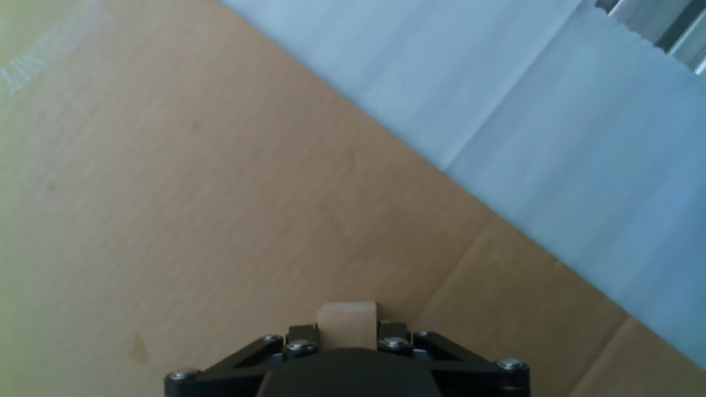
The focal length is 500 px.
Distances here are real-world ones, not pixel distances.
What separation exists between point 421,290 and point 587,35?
0.167 metres

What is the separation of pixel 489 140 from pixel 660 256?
0.108 metres

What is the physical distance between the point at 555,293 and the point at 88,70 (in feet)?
0.949

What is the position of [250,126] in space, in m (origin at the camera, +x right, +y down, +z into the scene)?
(-0.059, -0.038, 0.281)

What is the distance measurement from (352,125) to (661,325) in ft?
0.641

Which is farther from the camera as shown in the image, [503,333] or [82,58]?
[82,58]

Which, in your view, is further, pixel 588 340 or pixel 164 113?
pixel 164 113

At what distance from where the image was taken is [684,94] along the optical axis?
0.884 feet

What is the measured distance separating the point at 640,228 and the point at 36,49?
35.5cm

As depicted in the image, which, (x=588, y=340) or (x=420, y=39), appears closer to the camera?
(x=588, y=340)

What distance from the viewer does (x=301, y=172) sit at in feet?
0.911

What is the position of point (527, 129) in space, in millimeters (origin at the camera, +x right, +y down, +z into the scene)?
(94, -35, 275)

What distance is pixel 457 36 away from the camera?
0.922 ft

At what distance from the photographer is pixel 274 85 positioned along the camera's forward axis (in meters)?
0.282

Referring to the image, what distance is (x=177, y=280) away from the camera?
0.279 meters

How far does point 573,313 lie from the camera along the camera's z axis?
0.263 meters

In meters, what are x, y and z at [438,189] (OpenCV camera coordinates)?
(0.045, -0.003, 0.272)

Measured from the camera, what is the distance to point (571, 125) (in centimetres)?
27.3

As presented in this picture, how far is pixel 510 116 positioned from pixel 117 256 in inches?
9.19

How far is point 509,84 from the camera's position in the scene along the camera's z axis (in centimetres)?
27.7

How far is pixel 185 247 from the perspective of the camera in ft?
0.918
